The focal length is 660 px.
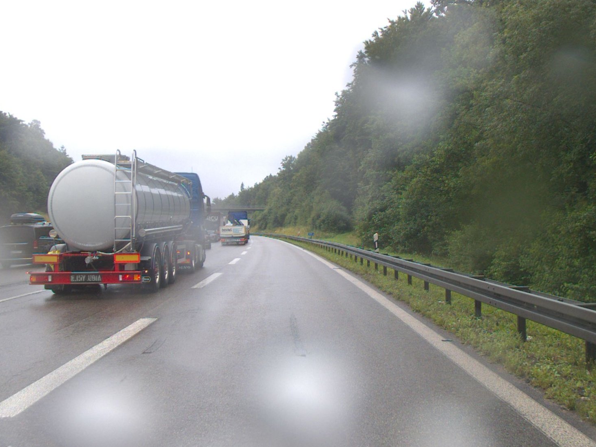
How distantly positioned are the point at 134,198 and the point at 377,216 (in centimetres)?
3354

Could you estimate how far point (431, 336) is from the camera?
30.4 ft

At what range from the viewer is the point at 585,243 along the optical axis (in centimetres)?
1746

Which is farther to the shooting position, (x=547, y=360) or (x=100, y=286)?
(x=100, y=286)

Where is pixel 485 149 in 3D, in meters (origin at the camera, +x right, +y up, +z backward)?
(7.15, 2.69, -25.16)

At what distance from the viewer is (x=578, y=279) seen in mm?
18287

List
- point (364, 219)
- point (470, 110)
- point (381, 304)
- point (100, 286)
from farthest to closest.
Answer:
point (364, 219) → point (470, 110) → point (100, 286) → point (381, 304)

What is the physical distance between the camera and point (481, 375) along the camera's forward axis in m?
6.86

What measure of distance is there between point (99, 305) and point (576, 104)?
42.2 feet

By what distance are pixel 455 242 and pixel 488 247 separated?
11.4 feet

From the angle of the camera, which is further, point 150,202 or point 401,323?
point 150,202

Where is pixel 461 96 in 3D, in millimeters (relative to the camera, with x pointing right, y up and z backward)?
(8414, 6235, -34064)

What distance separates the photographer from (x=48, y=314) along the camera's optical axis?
11761 mm

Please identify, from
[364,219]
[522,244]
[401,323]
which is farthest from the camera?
[364,219]

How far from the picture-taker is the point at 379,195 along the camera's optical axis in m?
49.6

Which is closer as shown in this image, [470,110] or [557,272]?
[557,272]

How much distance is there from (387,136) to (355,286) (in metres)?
33.8

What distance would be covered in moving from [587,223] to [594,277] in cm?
162

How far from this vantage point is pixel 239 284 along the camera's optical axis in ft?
59.2

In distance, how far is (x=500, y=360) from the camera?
751 centimetres

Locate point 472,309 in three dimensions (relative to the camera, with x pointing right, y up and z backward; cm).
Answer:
(304, -142, -1150)

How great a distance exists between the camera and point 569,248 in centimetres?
1788

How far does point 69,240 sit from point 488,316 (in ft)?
29.9
